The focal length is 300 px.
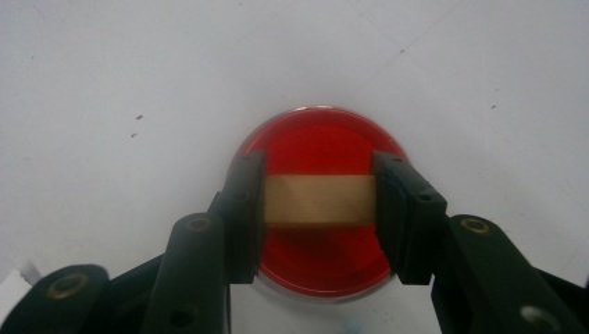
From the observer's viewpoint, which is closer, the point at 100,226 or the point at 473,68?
the point at 100,226

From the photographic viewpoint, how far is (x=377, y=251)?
115mm

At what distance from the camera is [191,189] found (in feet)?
0.434

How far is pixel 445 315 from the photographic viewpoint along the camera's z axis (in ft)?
0.215

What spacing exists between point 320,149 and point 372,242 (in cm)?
4.3

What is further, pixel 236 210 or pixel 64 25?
pixel 64 25

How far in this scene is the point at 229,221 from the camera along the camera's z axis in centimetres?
7.3

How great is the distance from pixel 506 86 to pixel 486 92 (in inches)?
0.45

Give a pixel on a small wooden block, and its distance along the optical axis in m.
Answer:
(320, 199), 0.086 m

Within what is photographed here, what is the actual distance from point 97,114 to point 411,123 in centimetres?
14.9

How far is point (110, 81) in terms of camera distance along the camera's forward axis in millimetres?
145

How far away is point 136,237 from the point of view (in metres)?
0.126

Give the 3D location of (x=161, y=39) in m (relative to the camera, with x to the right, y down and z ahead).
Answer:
(-0.067, -0.065, 0.153)

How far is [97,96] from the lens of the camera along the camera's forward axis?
0.143 metres

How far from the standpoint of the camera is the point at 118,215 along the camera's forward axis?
0.421 ft

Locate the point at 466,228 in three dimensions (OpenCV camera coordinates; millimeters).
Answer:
(38, 13, 66)

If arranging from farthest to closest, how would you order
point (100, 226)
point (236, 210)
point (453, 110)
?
point (453, 110), point (100, 226), point (236, 210)

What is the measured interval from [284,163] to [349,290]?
55 millimetres
